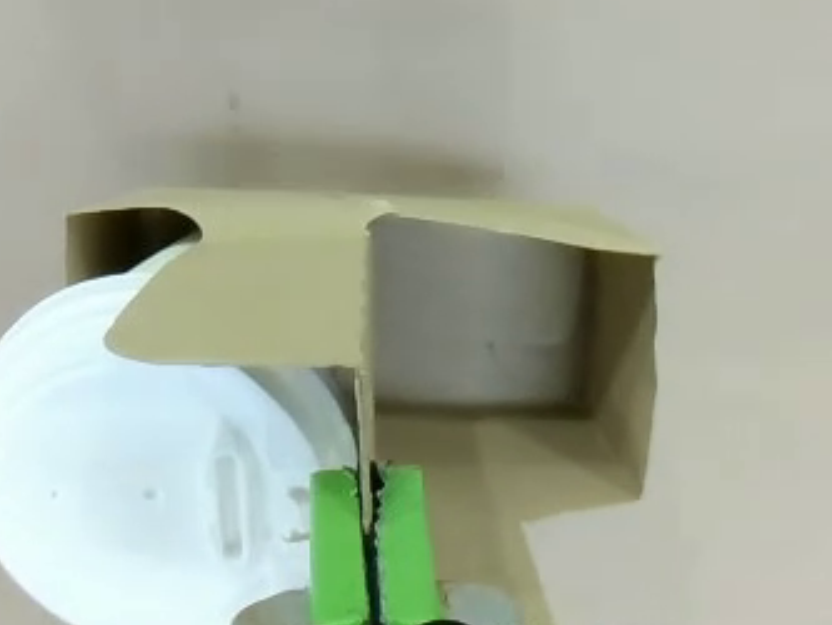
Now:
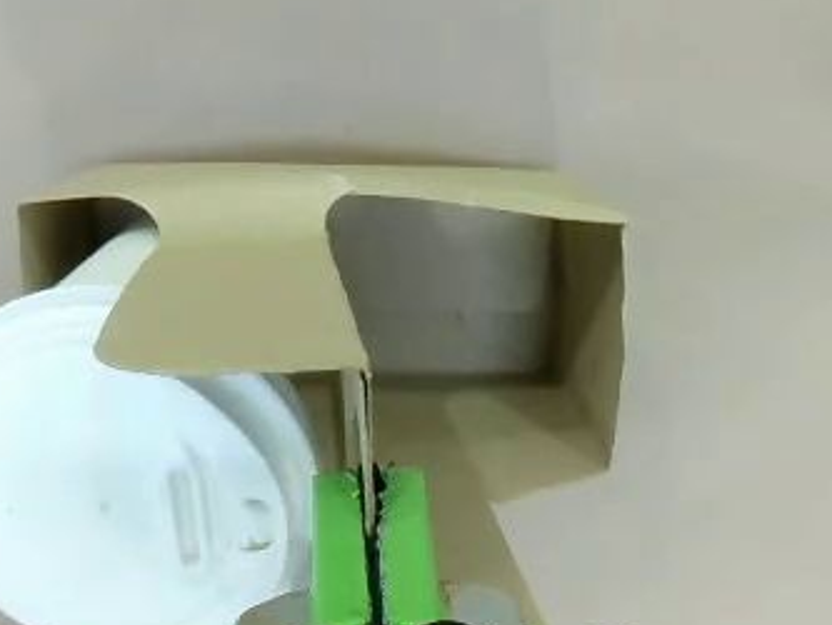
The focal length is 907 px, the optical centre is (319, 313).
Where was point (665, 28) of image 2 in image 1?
out of view
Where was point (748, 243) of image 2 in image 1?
out of view
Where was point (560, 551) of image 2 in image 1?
out of view
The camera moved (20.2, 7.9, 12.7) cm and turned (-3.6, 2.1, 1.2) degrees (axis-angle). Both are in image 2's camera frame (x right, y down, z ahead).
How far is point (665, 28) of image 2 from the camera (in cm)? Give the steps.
Same point in image 1: out of view, so can't triangulate
Depth by eye ≈ 31.7 cm
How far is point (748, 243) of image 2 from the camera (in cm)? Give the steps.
Same point in image 1: out of view, so can't triangulate
Depth by eye ≈ 33.9 cm
